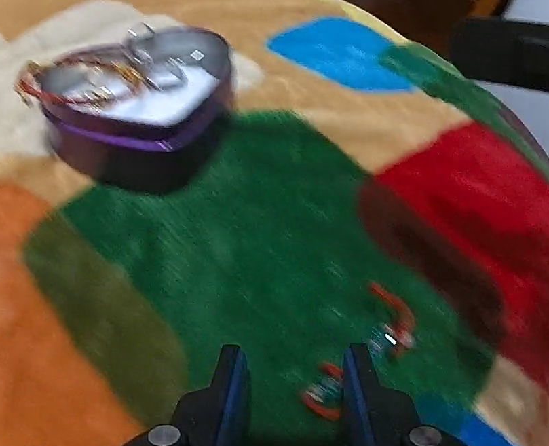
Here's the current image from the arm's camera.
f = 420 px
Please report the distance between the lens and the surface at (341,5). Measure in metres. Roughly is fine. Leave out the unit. 0.32
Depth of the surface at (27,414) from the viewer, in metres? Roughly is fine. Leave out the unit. 0.10
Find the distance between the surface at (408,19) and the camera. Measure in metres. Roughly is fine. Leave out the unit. 1.68
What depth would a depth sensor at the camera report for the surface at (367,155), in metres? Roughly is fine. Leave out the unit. 0.20
